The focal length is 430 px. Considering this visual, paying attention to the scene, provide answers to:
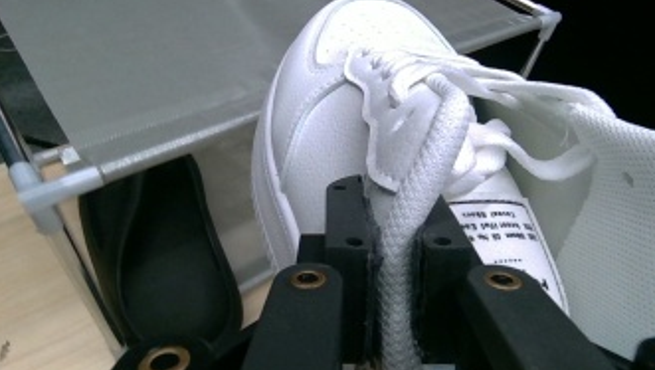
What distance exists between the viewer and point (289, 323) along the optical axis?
0.205ft

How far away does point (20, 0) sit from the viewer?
13.14 inches

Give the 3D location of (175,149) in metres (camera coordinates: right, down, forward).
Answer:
(-0.083, -0.019, 0.237)

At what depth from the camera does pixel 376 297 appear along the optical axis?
8.6 cm

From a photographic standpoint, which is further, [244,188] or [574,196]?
[244,188]

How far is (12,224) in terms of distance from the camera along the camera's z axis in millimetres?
413

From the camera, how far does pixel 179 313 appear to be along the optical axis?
12.99 inches

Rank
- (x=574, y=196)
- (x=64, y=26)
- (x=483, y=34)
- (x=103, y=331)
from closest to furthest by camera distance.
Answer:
1. (x=574, y=196)
2. (x=103, y=331)
3. (x=64, y=26)
4. (x=483, y=34)

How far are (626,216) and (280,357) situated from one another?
0.083 meters

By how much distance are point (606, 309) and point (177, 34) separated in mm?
320

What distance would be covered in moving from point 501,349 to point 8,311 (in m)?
0.419

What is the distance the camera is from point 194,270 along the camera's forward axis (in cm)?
35.9

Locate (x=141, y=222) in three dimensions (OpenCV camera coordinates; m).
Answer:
(-0.168, 0.034, 0.391)

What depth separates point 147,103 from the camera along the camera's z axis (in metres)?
0.261

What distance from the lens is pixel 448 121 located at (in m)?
0.093

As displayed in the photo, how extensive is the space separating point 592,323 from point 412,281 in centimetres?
5.2

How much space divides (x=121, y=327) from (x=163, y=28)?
22.6 cm

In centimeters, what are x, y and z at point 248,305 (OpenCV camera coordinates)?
(-6.9, 10.6, 37.7)

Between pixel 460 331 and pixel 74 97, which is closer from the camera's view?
pixel 460 331

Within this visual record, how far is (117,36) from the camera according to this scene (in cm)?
31.3

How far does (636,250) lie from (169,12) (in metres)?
0.355

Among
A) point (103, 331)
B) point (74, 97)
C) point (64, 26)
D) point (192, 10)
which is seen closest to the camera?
point (74, 97)

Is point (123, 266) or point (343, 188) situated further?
point (123, 266)
